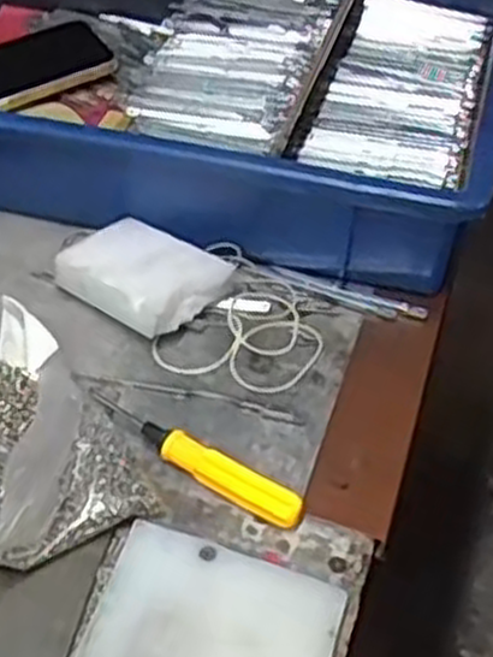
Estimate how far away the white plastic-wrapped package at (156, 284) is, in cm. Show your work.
Edges: (68, 245), (204, 309)
Actual size parallel to the image plane ≈ 8.4 cm
Size in pixels = √((204 - 68)² + (309 - 245)²) = 150 px
Focal length ≈ 950 px
Depth = focal length · actual size / size in pixels = 950 · 8.4 / 150 = 53.2 cm
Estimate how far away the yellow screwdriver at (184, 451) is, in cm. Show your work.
Edges: (91, 395), (304, 510)
Actual size parallel to the image plane ≈ 11.3 cm
Size in pixels = √((304 - 91)² + (510 - 395)²) = 242 px
Depth = focal length · actual size / size in pixels = 950 · 11.3 / 242 = 44.4 cm
